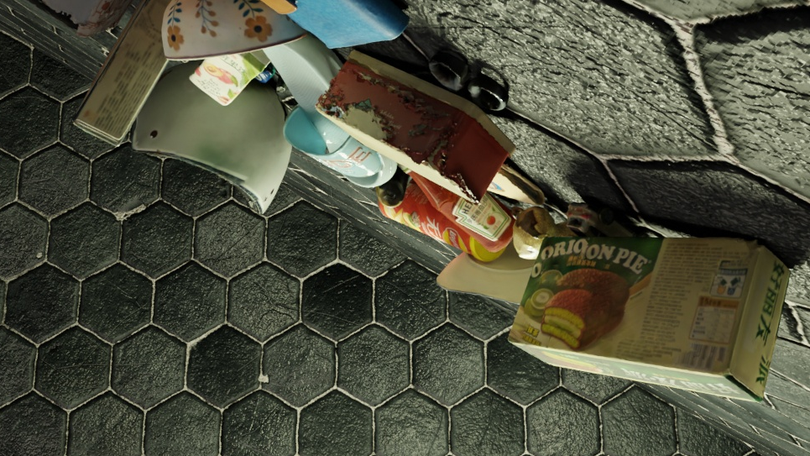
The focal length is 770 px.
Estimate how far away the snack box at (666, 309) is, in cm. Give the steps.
Edges: (527, 280), (778, 326)
Real size across the line of sight ~ 22.4 cm
Size in the image = sqrt((778 - 527)**2 + (326 - 280)**2) = 255 px
Depth = focal length * real size / size in the image = 770 * 22.4 / 255 = 67.6 cm
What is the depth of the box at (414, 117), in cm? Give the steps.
Edges: (333, 78), (498, 172)
Real size across the line of sight ~ 16.4 cm
Size in the image = sqrt((498 - 333)**2 + (172 - 78)**2) = 190 px
Depth = focal length * real size / size in the image = 770 * 16.4 / 190 = 66.5 cm
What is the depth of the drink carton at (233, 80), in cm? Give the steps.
Edges: (211, 98), (260, 50)
Real size across the line of sight ~ 7.6 cm
Size in the image = sqrt((260 - 211)**2 + (98 - 50)**2) = 69 px
Depth = focal length * real size / size in the image = 770 * 7.6 / 69 = 84.8 cm
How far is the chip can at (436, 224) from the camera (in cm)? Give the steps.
Edges: (383, 186), (491, 261)
Real size across the line of sight ~ 18.8 cm
Size in the image = sqrt((491 - 383)**2 + (261 - 186)**2) = 131 px
Depth = focal length * real size / size in the image = 770 * 18.8 / 131 = 110.5 cm
